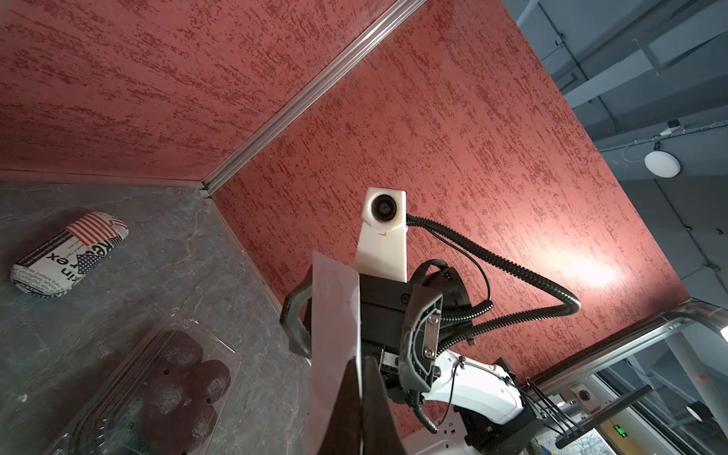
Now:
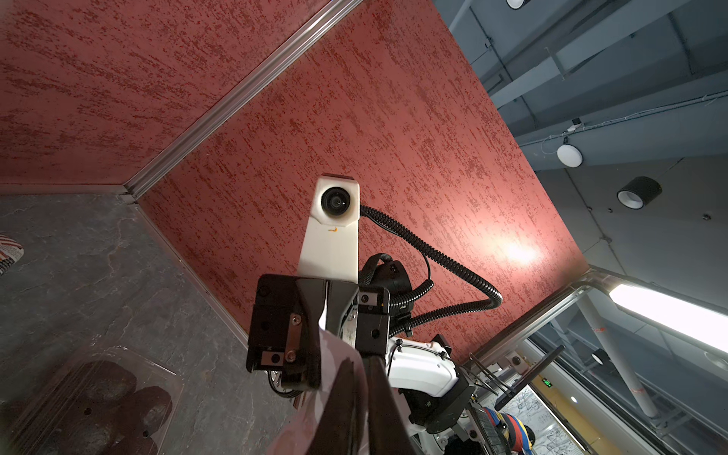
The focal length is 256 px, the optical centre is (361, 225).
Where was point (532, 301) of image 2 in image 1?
[609, 329]
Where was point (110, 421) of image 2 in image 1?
[182, 383]
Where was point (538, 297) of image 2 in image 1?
[616, 325]
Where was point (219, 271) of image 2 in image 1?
[274, 264]
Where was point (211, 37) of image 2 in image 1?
[281, 47]
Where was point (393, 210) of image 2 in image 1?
[446, 215]
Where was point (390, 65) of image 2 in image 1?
[449, 65]
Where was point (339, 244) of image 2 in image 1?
moved
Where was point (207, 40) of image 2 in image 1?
[278, 50]
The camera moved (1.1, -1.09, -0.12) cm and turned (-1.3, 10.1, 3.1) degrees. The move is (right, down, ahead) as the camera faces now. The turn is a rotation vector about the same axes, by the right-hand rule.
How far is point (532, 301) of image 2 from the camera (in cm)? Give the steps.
Same point in image 1: (609, 329)
Lens distortion: small
Corrected for the turn = (609, 329) rotated by (1.3, -10.1, -3.1) degrees = (536, 298)
Disparity in x = 536 − 532 = 4 px, too small to triangulate
Depth by eye ≈ 80.9 cm
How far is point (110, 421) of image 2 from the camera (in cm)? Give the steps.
Same point in image 1: (182, 383)
Lens distortion: small, but non-square pixels can throw off triangulation
Depth by eye ≈ 31.0 cm
